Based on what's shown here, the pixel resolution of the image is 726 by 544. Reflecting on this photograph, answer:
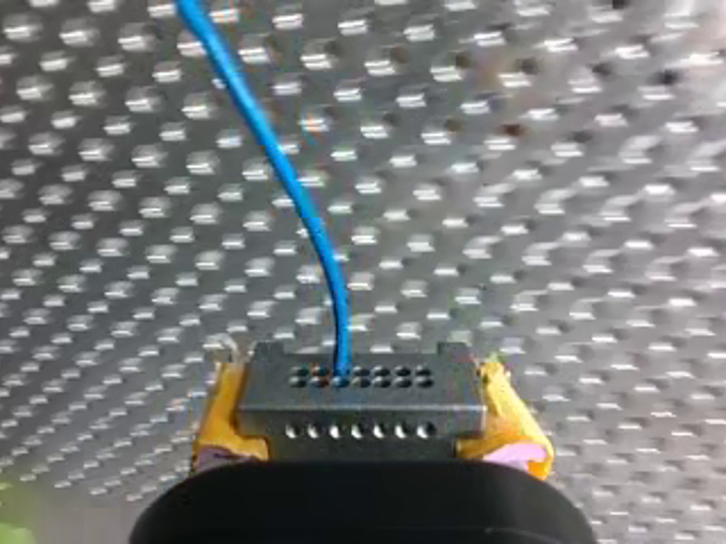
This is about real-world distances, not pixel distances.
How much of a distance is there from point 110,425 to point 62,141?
14.5cm

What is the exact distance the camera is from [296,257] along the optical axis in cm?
25.4

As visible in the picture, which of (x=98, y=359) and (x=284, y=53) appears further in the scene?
(x=98, y=359)

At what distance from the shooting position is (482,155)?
0.726 feet

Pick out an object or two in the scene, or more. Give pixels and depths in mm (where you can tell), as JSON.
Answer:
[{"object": "connector", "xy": [359, 393], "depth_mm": 115}, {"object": "blue cable", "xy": [284, 171]}]

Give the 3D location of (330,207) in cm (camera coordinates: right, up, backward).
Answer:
(-1.2, 2.3, -24.1)

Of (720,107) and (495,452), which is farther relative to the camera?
(720,107)

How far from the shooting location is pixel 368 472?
82 mm

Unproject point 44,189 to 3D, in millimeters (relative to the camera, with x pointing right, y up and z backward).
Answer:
(-120, 31, -256)

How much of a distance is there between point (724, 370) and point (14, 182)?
0.271 meters

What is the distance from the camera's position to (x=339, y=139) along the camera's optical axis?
0.741 feet

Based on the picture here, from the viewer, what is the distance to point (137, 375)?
0.302m

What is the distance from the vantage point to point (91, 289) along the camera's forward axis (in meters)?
0.279

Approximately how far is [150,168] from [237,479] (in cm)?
18.4

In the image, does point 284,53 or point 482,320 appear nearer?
point 284,53

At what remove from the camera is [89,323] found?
29.2 cm

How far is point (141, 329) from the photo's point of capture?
287mm
